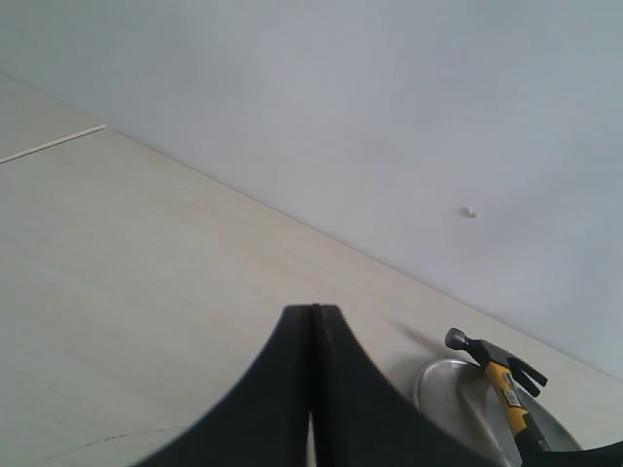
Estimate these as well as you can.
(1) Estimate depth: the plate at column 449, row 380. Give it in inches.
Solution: Approx. 19.8 inches.
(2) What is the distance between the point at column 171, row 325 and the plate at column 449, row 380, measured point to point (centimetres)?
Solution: Approx. 28.9 centimetres.
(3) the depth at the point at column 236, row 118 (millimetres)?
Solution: Approx. 646 millimetres.
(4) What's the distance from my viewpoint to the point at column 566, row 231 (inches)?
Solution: Approx. 23.9 inches.
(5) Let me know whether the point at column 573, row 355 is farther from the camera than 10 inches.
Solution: Yes.
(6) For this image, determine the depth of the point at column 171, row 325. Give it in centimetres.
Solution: Approx. 41.9 centimetres.
